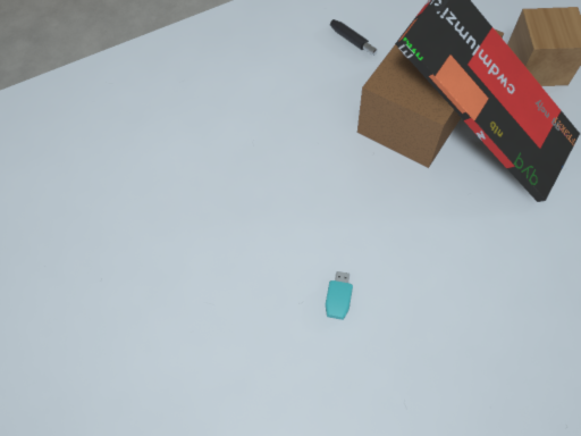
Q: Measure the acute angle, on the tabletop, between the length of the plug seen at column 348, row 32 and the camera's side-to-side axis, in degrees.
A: 46
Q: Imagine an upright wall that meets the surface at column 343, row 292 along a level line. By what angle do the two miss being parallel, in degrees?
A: 89
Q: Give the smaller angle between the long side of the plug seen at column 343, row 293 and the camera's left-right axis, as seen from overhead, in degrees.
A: 78
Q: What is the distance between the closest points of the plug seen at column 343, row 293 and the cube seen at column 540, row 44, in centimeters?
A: 18.4
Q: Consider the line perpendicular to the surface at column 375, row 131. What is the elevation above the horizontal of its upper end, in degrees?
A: 0
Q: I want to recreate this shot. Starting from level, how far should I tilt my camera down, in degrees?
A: 63
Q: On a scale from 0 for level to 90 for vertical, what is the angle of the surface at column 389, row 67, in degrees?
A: 0
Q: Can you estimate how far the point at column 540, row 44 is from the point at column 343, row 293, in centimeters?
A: 20.5
